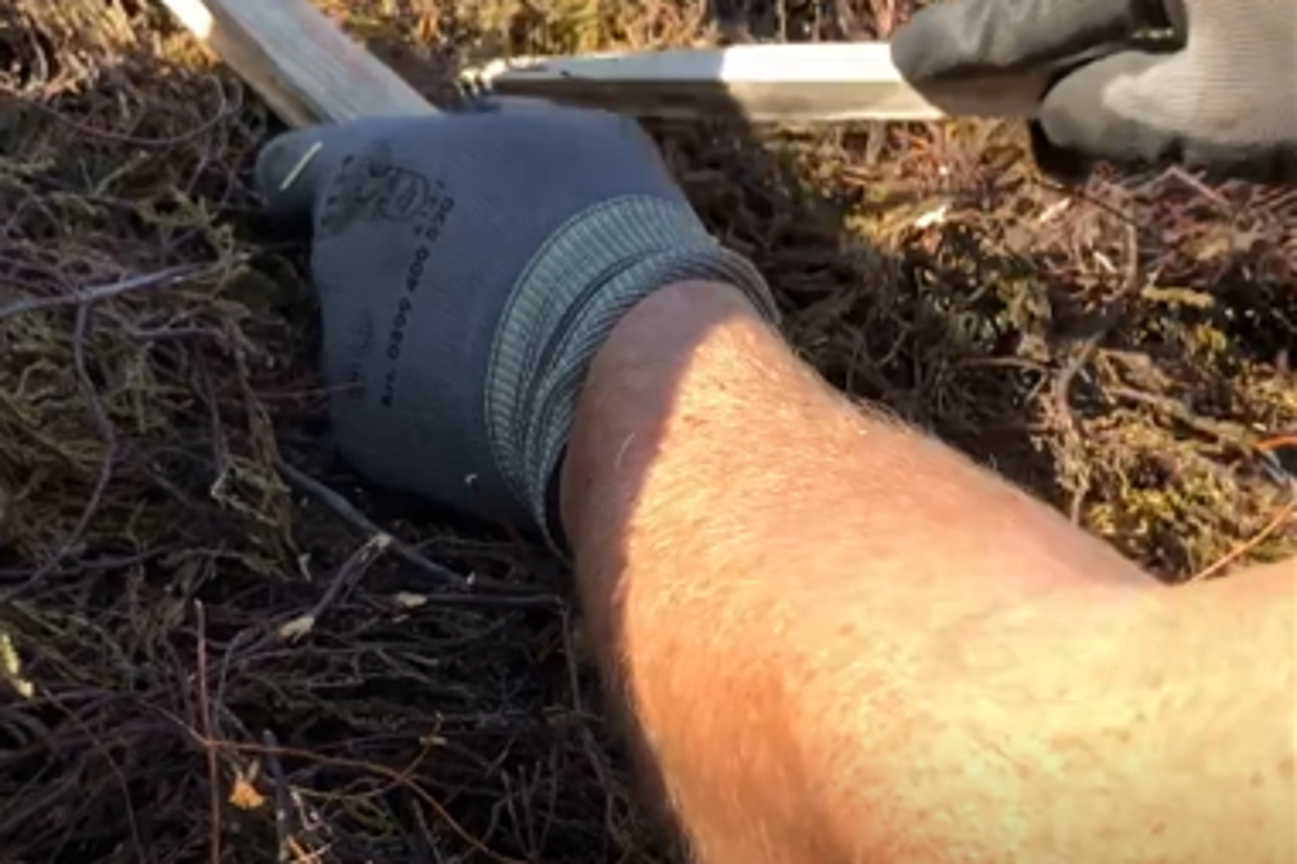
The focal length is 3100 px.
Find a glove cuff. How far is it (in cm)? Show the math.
Position in the image: (585, 322)
Edges: (493, 455), (677, 203)
Apparent span = √((677 - 493)² + (455 - 203)²) = 312 px
True span ≈ 7.4 cm
Distance from the camera = focal length · true span / apparent span = 3100 · 7.4 / 312 = 73.5 cm
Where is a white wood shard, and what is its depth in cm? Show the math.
Position in the image: (759, 83)
Edges: (472, 76), (1039, 97)
Apparent span = √((1039 - 472)² + (97 - 76)²) = 567 px
True span ≈ 14.9 cm
Distance from the camera = focal length · true span / apparent span = 3100 · 14.9 / 567 = 81.5 cm
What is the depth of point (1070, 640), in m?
0.547
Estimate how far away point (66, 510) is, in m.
0.711
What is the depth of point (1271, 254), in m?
0.880
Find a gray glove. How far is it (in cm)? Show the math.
Position in the image: (482, 281)
Edges: (353, 466), (605, 117)
Apparent span = √((605 - 353)² + (466 - 117)²) = 430 px
True span ≈ 10.4 cm
Distance from the camera = focal length · true span / apparent span = 3100 · 10.4 / 430 = 75.0 cm
